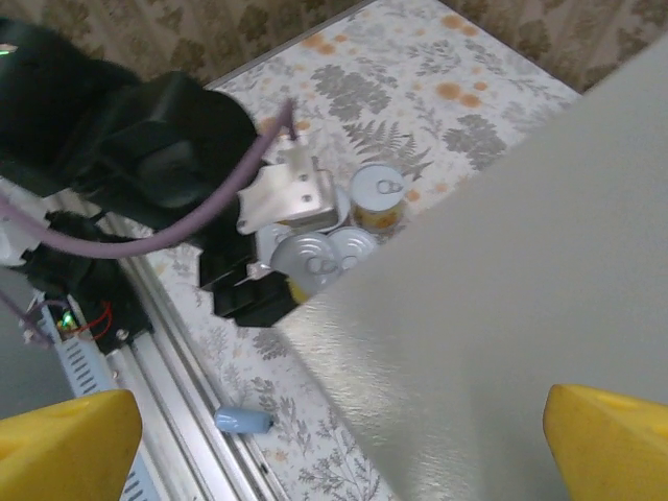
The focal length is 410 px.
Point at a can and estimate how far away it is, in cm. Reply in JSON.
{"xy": [377, 185], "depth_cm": 53.6}
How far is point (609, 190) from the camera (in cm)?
17.8
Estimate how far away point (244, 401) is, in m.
0.485
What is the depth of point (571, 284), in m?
0.160
